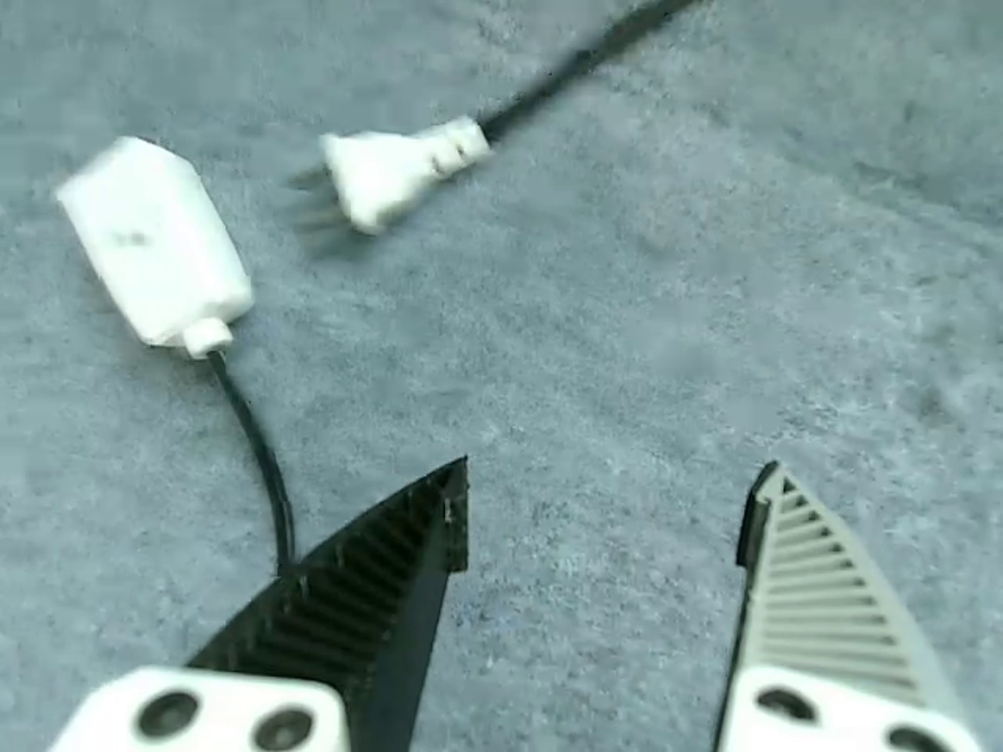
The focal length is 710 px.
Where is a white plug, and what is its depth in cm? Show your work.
Position in the image: (151, 231)
Edge pixels: (108, 150), (213, 348)
Size in pixels = √((213 - 108)² + (348 - 150)²) = 224 px
Real size ≈ 5.6 cm
Depth = focal length × real size / size in pixels = 710 × 5.6 / 224 = 17.7 cm
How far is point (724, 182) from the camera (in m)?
0.168
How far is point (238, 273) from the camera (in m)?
0.182
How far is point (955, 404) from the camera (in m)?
0.162
